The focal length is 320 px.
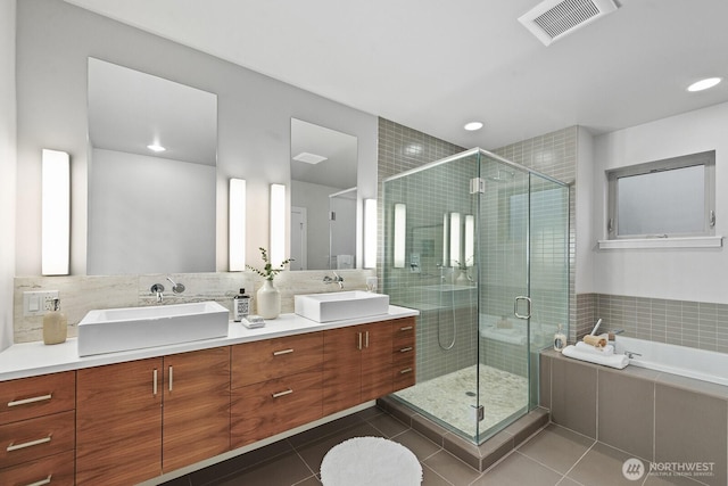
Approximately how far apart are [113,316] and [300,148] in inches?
61.5

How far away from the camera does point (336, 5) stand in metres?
1.60

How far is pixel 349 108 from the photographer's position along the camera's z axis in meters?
2.69

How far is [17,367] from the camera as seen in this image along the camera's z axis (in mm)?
1146

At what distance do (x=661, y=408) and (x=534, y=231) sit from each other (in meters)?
1.41

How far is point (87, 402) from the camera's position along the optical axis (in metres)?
1.24

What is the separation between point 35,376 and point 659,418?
3.31 metres

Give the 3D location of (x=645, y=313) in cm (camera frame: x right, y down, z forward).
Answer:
(253, 63, 284)

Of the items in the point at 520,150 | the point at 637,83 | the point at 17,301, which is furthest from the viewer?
the point at 520,150

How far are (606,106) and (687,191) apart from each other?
1085 mm

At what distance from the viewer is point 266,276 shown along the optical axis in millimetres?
2139

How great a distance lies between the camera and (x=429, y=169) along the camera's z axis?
270 centimetres

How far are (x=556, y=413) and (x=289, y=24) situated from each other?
3.33m

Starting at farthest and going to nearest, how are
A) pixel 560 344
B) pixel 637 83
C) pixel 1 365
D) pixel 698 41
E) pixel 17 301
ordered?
pixel 560 344 → pixel 637 83 → pixel 698 41 → pixel 17 301 → pixel 1 365

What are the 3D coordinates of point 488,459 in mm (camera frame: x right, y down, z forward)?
(788, 1367, 1997)

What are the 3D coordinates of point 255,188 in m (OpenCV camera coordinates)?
(-0.75, -0.38, 2.18)

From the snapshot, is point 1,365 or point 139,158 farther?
point 139,158

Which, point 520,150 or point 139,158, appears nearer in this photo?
point 139,158

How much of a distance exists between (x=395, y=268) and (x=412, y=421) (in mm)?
1230

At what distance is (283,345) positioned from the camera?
1747mm

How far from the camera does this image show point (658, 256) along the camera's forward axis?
2795mm

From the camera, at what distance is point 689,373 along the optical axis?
2107 mm

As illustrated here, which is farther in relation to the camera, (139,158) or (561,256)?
(561,256)
